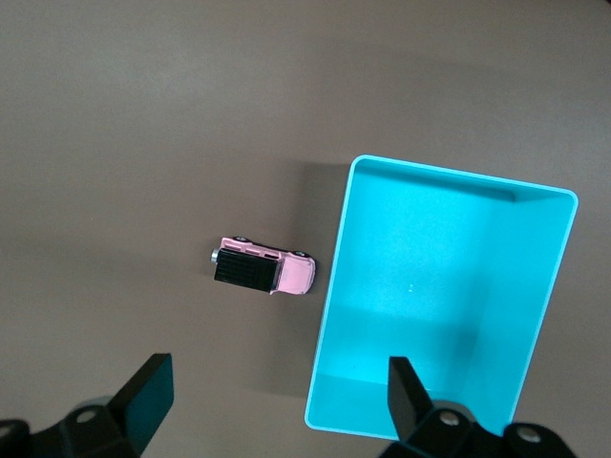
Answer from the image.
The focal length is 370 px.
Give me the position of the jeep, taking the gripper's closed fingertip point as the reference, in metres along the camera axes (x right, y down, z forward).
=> (-0.042, -0.010, 0.284)
